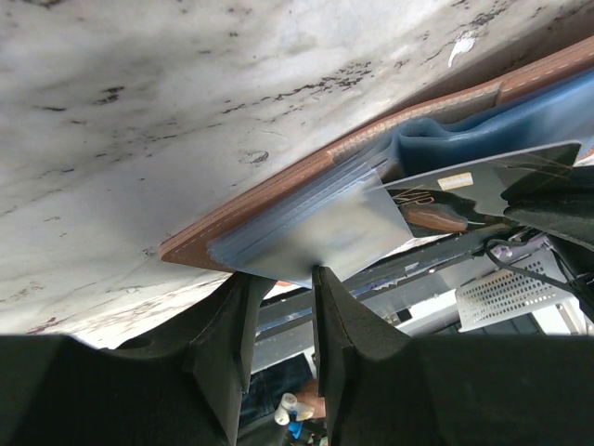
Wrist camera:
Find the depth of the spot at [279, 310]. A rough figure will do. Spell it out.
twenty-eight centimetres
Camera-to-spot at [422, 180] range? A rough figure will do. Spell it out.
ten centimetres
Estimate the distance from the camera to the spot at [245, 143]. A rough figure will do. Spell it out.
eight centimetres
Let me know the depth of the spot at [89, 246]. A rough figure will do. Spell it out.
nine centimetres
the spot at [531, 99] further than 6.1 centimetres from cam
yes
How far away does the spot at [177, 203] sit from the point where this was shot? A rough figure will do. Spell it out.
nine centimetres
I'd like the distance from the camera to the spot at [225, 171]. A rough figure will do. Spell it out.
nine centimetres
